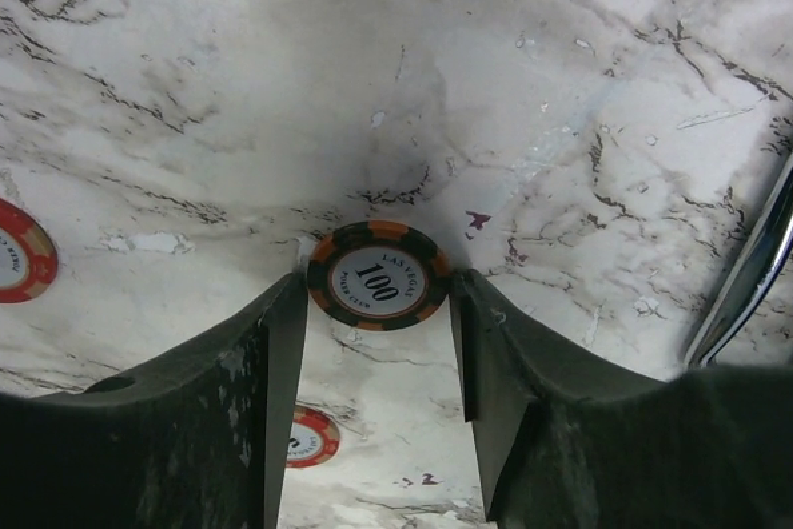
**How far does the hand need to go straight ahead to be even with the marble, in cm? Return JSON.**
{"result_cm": 1.5}

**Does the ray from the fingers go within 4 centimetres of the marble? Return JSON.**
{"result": false}

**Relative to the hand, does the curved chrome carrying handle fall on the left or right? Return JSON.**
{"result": "right"}

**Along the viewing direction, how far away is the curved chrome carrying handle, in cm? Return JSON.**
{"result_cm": 13.0}

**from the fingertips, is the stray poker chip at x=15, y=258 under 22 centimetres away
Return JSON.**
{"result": true}

